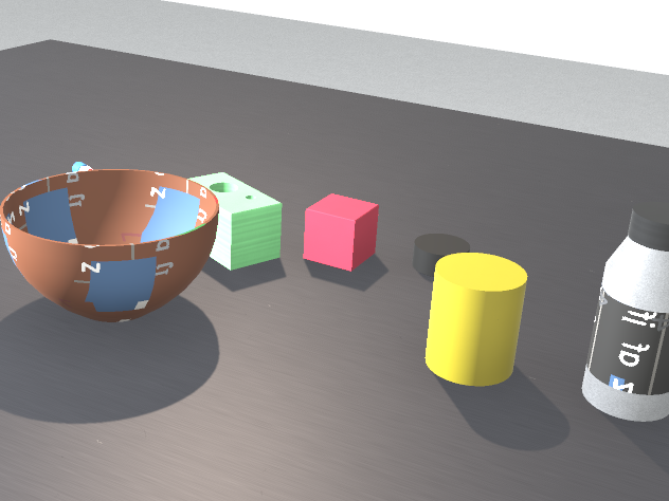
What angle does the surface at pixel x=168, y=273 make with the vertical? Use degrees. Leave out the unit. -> 16
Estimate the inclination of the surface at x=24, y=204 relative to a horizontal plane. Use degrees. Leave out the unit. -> 84
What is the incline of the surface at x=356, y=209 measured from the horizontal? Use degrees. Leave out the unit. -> 0
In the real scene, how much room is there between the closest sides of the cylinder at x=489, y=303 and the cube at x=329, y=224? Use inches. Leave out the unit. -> 3.9
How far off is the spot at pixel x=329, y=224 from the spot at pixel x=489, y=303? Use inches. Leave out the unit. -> 6.2
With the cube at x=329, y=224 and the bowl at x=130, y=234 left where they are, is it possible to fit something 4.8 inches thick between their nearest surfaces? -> no
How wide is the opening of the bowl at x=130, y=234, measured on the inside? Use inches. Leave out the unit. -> 4.4
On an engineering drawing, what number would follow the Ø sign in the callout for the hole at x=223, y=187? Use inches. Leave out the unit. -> 0.7
